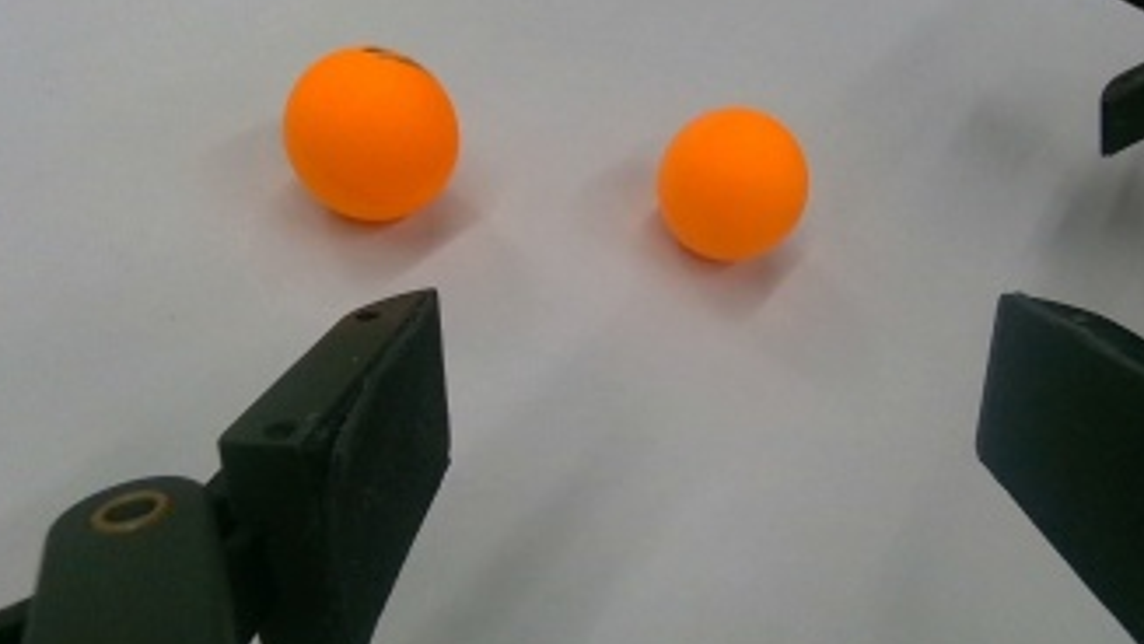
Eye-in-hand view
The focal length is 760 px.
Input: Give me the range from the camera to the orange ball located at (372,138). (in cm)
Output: 16.8
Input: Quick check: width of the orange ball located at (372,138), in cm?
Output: 3.8
